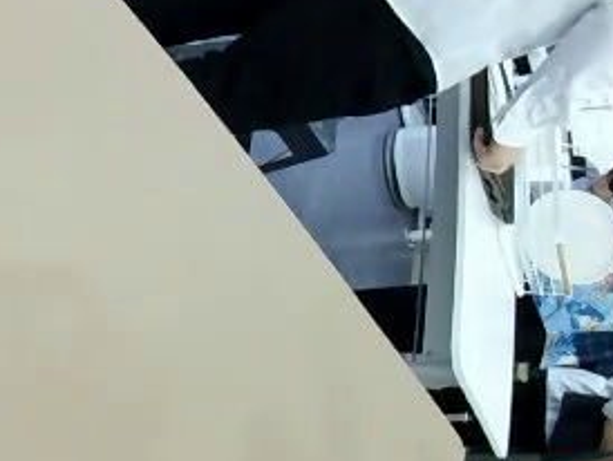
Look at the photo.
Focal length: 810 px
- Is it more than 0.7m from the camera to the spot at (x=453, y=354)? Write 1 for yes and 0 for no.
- 1
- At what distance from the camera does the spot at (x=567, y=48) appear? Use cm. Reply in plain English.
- The spot at (x=567, y=48) sits 110.9cm from the camera.
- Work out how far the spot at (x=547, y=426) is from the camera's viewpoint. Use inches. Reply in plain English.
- In this image, the depth of the spot at (x=547, y=426) is roughly 107.6in.
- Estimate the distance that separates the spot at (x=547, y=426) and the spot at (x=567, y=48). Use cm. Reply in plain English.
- The actual distance between the spot at (x=547, y=426) and the spot at (x=567, y=48) is close to 192.9cm.
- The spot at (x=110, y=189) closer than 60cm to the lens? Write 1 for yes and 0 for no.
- 1
